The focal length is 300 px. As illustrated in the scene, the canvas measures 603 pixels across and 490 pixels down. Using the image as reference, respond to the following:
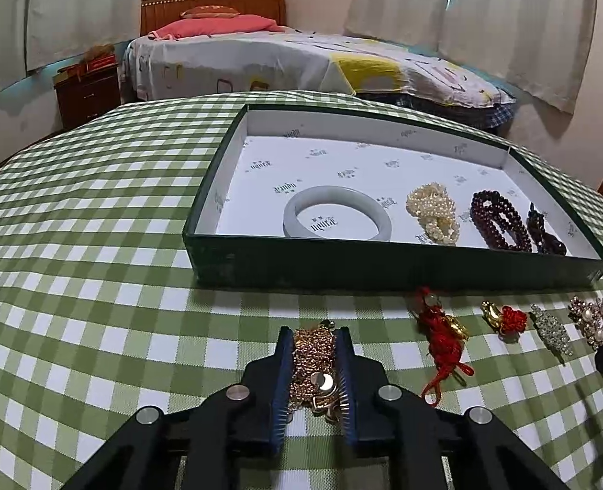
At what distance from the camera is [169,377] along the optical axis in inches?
4.30

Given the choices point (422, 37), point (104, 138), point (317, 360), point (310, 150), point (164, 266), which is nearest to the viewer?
point (317, 360)

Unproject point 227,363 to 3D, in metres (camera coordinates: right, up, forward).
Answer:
(-0.033, -0.051, 0.118)

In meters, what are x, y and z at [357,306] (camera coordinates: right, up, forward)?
(0.028, -0.031, 0.146)

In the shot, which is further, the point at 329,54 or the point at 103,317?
the point at 329,54

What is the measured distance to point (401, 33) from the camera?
1482 millimetres

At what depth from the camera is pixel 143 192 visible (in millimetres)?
209

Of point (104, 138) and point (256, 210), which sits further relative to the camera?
point (104, 138)

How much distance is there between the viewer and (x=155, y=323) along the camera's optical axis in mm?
128

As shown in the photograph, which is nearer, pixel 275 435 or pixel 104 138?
pixel 275 435

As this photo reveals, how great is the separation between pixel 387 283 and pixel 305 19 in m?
2.806

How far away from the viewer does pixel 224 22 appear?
157.2 cm

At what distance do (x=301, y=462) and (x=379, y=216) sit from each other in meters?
0.154

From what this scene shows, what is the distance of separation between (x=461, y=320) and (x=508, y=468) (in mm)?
109

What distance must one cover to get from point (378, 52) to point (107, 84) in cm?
167.5

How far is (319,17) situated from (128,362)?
2736mm

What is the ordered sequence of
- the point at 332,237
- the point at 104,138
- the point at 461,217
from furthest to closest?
the point at 104,138, the point at 461,217, the point at 332,237

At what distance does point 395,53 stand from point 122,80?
1.928m

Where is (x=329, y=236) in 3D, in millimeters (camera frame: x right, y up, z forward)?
(17, 5, 182)

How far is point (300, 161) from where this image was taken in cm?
25.2

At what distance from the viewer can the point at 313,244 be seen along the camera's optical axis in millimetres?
127

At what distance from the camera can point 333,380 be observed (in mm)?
111

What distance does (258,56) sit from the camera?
61.9 centimetres
